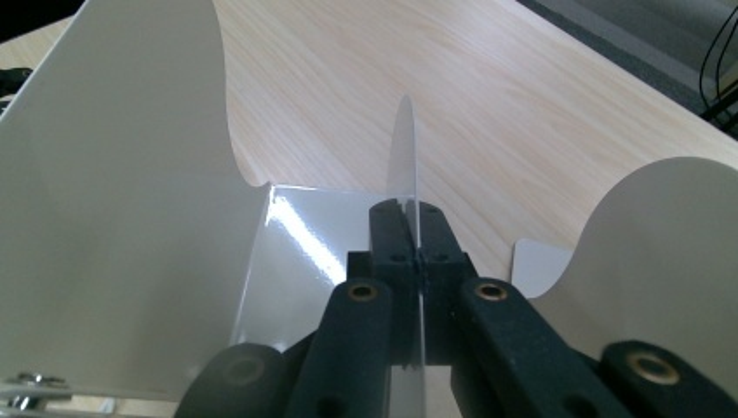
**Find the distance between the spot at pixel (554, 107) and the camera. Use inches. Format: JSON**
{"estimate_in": 13.3}

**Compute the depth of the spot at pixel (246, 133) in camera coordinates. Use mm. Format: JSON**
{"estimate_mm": 314}

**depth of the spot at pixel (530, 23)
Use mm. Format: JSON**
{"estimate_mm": 391}

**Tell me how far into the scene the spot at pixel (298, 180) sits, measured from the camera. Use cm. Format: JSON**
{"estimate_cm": 29.5}

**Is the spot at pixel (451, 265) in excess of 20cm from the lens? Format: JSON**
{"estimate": false}

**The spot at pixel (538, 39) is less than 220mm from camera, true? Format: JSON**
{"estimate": false}

